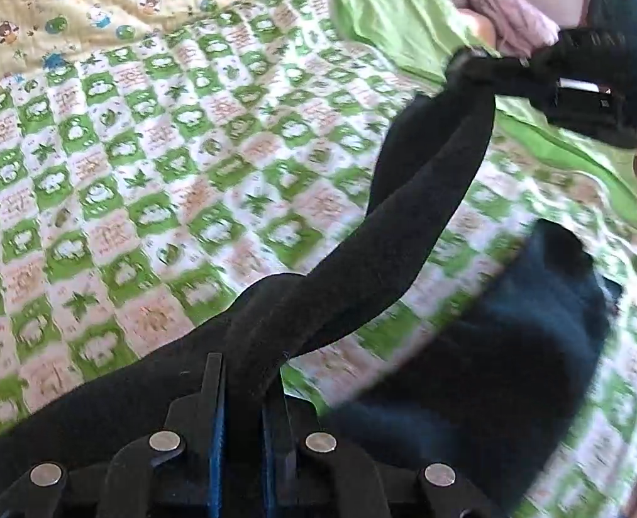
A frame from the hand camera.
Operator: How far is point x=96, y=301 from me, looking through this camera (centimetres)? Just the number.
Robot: 24.7
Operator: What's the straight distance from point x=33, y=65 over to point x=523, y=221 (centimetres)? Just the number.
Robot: 55.8
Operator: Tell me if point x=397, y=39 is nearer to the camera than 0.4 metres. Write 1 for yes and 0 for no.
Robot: 0
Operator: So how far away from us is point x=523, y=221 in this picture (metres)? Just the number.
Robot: 0.298
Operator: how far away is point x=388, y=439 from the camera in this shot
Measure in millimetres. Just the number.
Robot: 192
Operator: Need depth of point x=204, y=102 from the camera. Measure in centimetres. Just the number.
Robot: 40.0
